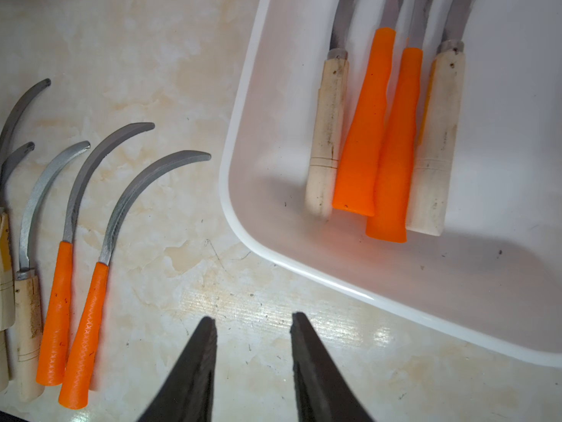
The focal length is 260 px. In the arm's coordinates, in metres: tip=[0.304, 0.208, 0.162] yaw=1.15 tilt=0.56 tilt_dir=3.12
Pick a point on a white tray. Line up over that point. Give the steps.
White tray: pixel (539, 153)
Where the gripper would land: (285, 271)
Gap right in the picture ≈ 0.186 m
Gap up in the picture ≈ 0.079 m
Picture right, in the arm's axes = (cos(yaw), sin(yaw)) = (cos(1.15), sin(1.15)) = (0.408, 0.913)
Picture up, in the arm's axes = (-sin(yaw), cos(yaw)) = (-0.913, 0.408)
Move = gap right · picture right + gap up · picture up = 0.186 · (0.408, 0.913) + 0.079 · (-0.913, 0.408) = (0.004, 0.202) m
Goal = tip + move = (0.304, 0.208) + (0.004, 0.202) = (0.308, 0.410) m
Distance to move = √(0.004² + 0.202²) = 0.202 m
Lined up before moving (within 0.02 m)? 0.202 ≥ 0.02, so no
